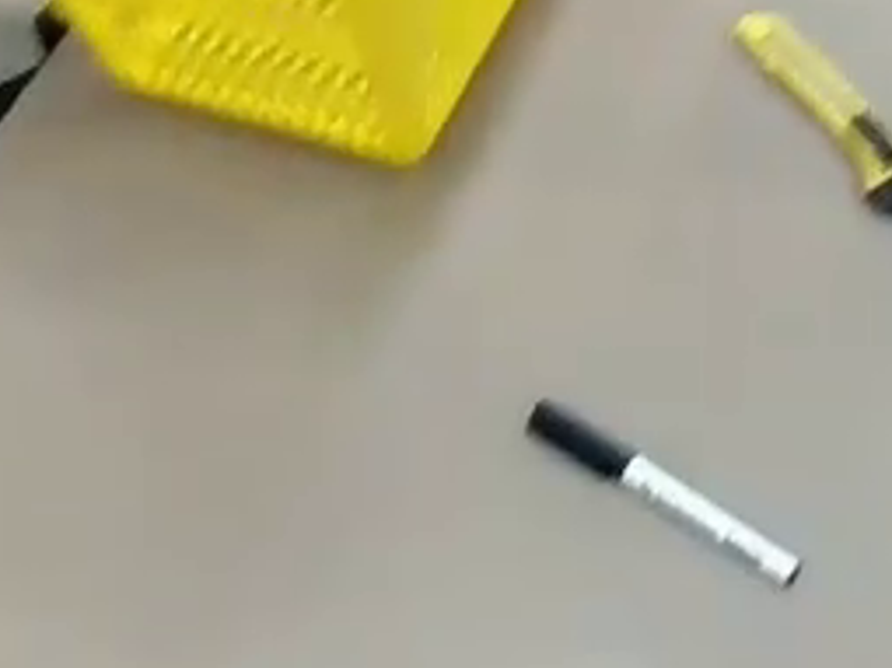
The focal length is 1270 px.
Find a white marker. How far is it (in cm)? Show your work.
Location: (557, 428)
Edges: (532, 412), (795, 572)
Size in the image = sqrt((795 - 532)^2 + (572 - 412)^2) = 308 px
Physical size: about 13.5 cm
Distance from the camera = focal length * physical size / size in the image = 1270 * 13.5 / 308 = 55.7 cm
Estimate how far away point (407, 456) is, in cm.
57.1
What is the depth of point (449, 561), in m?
0.547
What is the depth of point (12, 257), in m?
0.645
